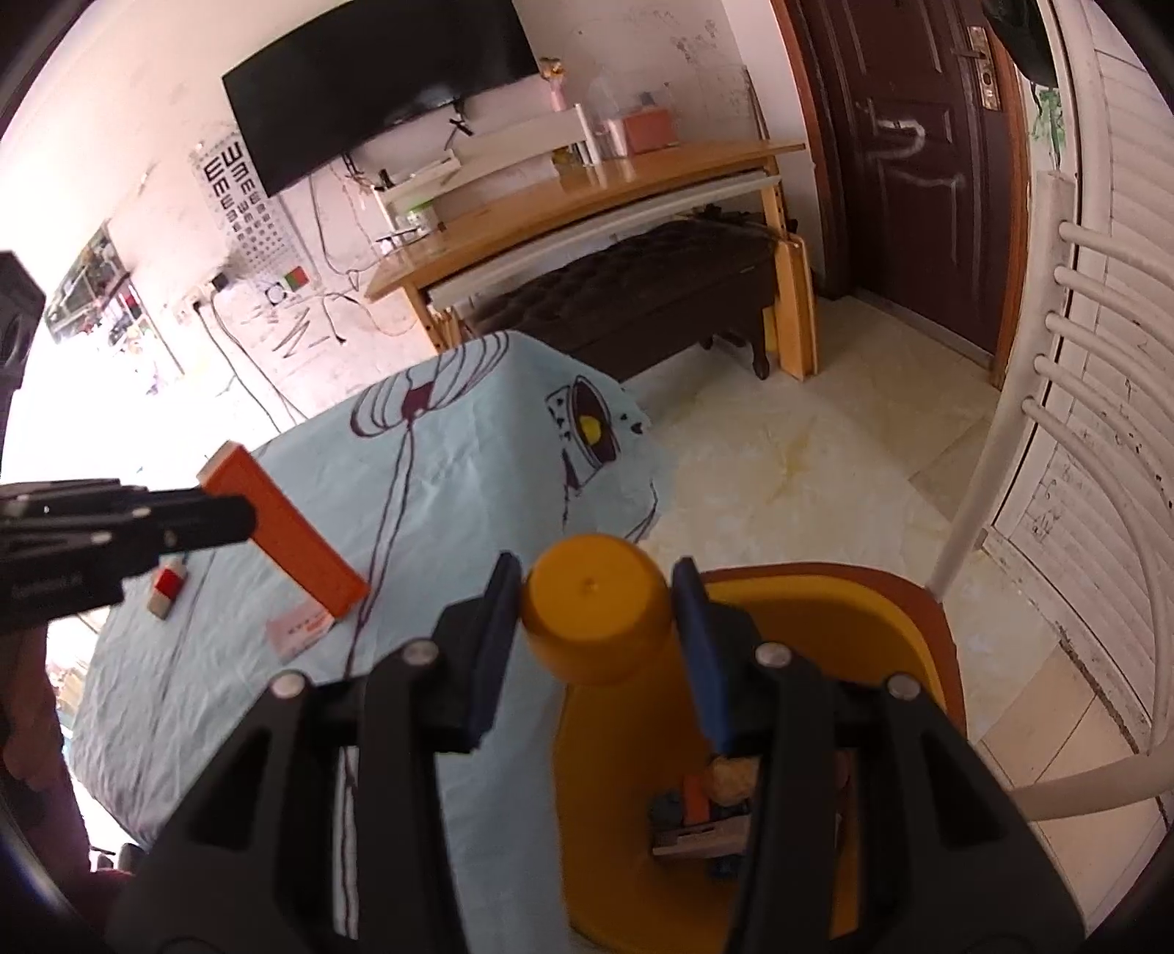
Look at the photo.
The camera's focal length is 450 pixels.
Consider the yellow bin @ (629, 740). Is the orange box @ (283, 531) to its right or its left in the image?
Answer:
Left.
In the photo, is the yellow disc @ (596, 610) right or left of the orange box @ (283, 531)?
Answer:
Right.
Assuming the yellow bin @ (629, 740) stays put, should the orange box @ (283, 531) be carried down or up in the picture to reach it?
Answer:
Down.
So the gripper opens to 0.018 m. Is the yellow disc @ (596, 610) too wide for it?
Answer:
Yes.
Seen from the camera, does the orange box @ (283, 531) appear farther or closer than the yellow bin @ (629, 740)?
Answer:
Closer.
Moving the orange box @ (283, 531) so it sits at the yellow disc @ (596, 610): farther from the camera, or closer to the camera?
Answer:
Closer.
